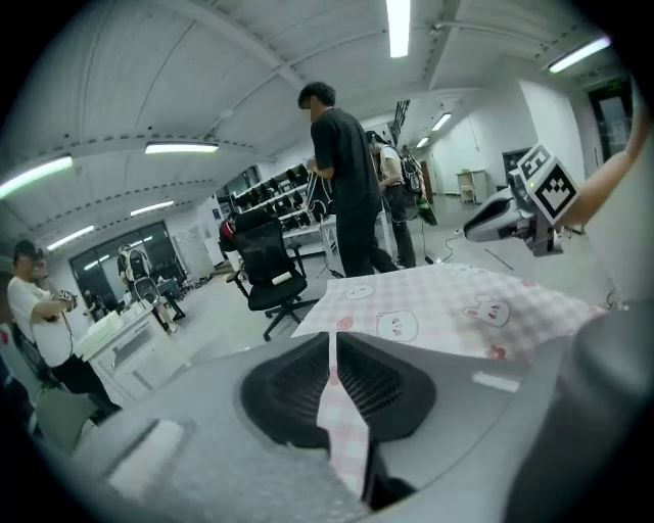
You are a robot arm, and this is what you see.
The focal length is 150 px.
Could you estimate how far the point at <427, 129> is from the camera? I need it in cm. 387 cm
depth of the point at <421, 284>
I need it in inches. 14 in
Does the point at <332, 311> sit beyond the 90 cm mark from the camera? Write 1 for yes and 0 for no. 0
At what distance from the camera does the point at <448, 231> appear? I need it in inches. 97 in
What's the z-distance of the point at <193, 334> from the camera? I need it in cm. 164 cm
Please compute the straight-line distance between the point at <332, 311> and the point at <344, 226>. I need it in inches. 29 in
